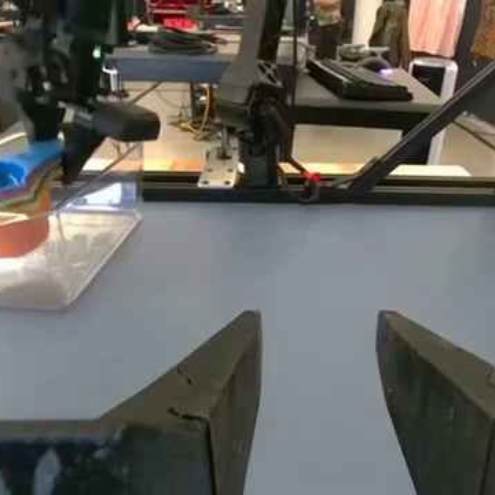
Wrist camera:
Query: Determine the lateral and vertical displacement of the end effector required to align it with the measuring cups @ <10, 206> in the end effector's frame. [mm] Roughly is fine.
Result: 225 mm left, 31 mm down
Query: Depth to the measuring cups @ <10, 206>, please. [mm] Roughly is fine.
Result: 350 mm
